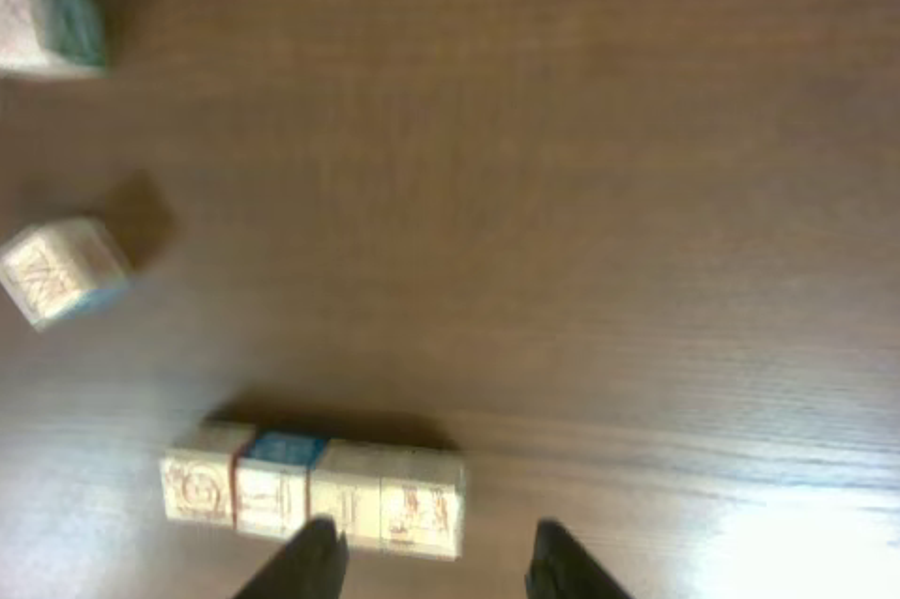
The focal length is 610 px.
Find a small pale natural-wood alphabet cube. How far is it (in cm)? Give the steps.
Location: (200, 460)
Edges: (191, 520), (213, 425)
Apparent span = sqrt((213 - 191)^2 + (520 - 425)^2) = 98 px
Physical span ≈ 4.3 cm
Distance from the camera = focal length * physical span / apparent span = 610 * 4.3 / 98 = 26.8 cm
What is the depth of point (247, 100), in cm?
24.5
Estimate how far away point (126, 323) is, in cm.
28.1
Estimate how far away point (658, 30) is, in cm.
21.4
